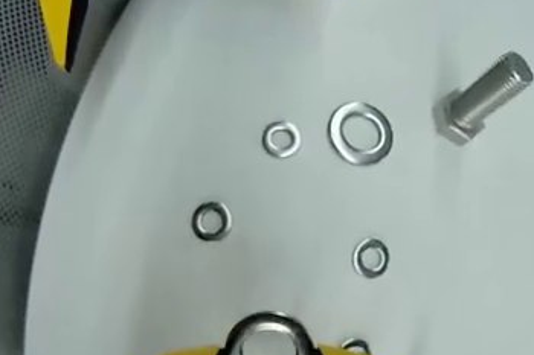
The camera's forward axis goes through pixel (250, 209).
With the camera at the origin and axes x right, y down, z forward, what are the coordinates of the large bolt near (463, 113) in inches?
(4.4, -2.0, 5.7)
What are the coordinates, in inches, of the small washer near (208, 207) in a camera-centered frame with axes x right, y down, z forward?
(-0.9, 0.0, 6.2)
